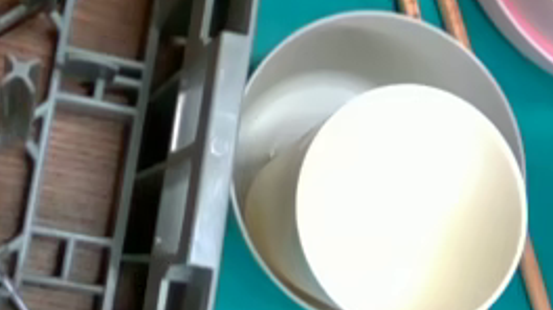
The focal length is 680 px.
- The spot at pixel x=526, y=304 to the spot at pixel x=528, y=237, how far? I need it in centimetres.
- About 3 cm
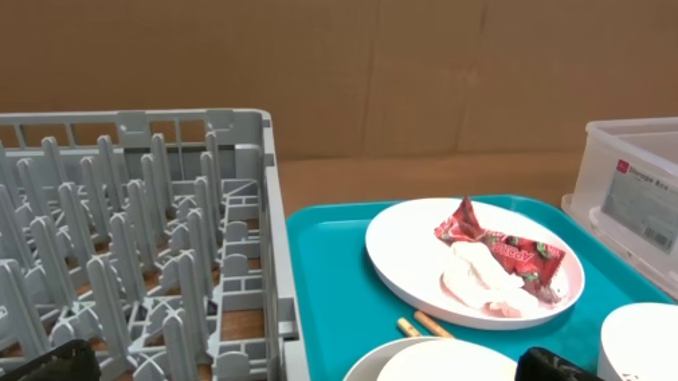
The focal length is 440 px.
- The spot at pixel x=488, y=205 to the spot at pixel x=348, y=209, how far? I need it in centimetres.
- About 15 cm
